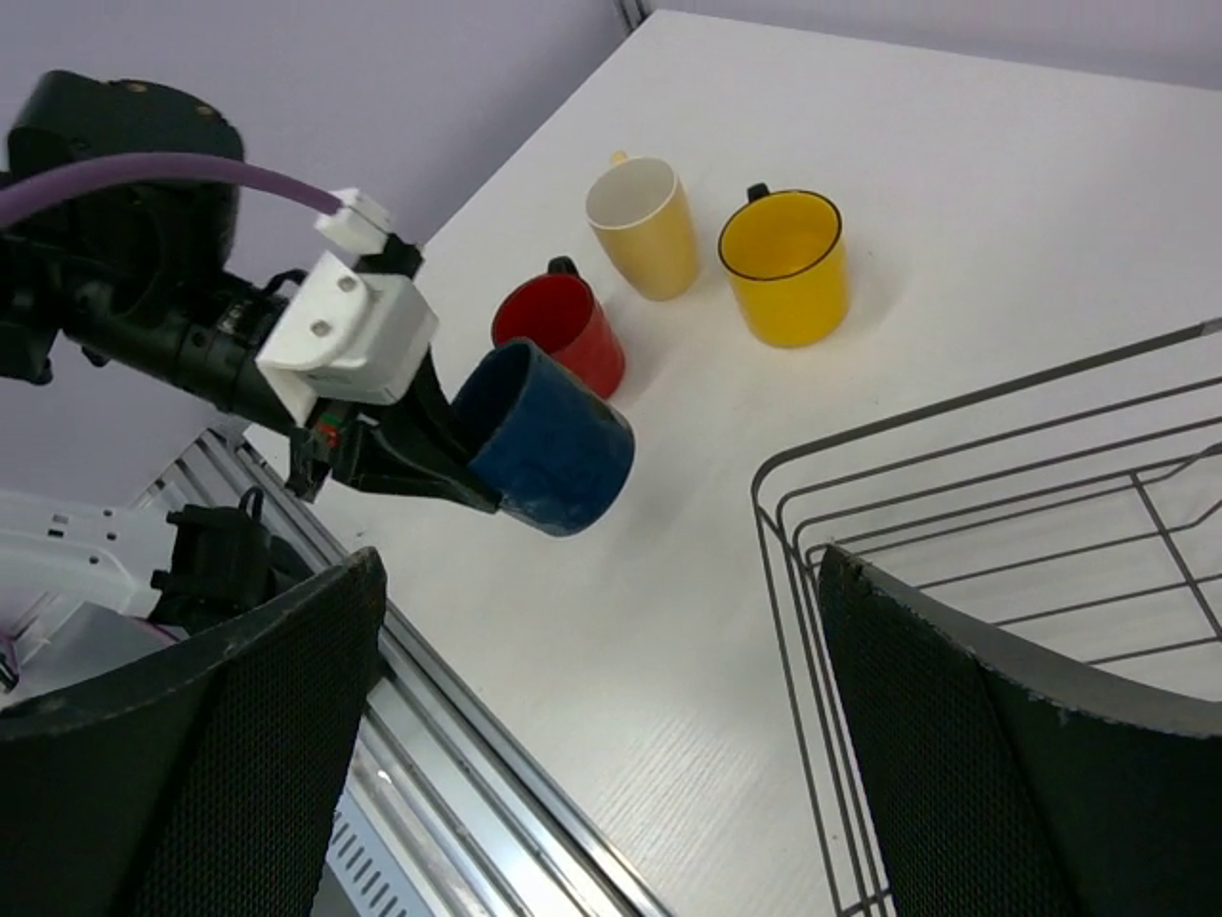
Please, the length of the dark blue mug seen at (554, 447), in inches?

4.1 in.

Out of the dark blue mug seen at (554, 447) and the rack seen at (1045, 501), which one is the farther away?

The rack.

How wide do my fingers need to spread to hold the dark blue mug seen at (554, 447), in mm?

71 mm.

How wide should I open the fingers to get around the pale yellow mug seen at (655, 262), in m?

0.075 m.

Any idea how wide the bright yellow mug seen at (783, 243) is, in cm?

8.7 cm.

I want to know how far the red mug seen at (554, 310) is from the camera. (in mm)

630 mm.

